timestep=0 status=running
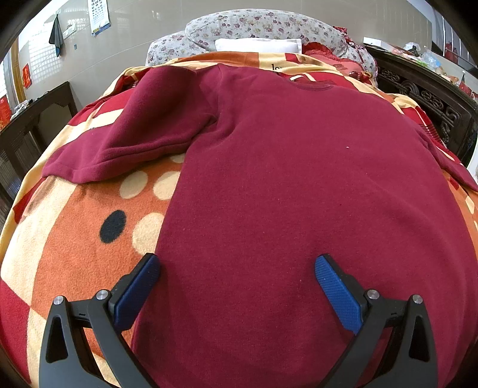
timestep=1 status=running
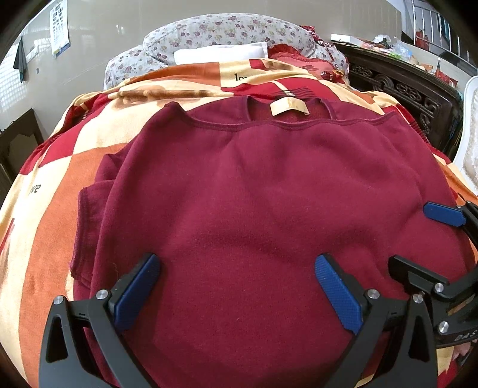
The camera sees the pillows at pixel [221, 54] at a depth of 58.1 cm.
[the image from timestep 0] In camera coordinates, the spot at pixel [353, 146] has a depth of 17.1 cm.
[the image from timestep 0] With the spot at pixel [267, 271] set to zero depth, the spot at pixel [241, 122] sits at 10.2 cm.
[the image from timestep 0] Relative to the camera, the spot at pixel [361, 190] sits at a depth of 13.7 cm.
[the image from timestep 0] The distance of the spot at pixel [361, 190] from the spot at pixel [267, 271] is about 11.1 cm.
